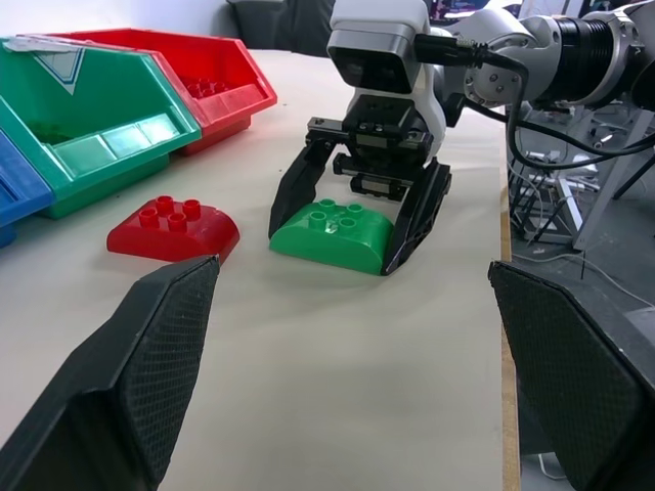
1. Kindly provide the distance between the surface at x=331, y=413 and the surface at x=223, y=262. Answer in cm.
roughly 10.6 cm
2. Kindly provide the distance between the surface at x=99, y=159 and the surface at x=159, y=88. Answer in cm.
roughly 8.3 cm
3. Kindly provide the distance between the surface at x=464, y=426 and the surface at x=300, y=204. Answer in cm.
roughly 15.0 cm
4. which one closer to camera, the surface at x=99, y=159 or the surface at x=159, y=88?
the surface at x=99, y=159
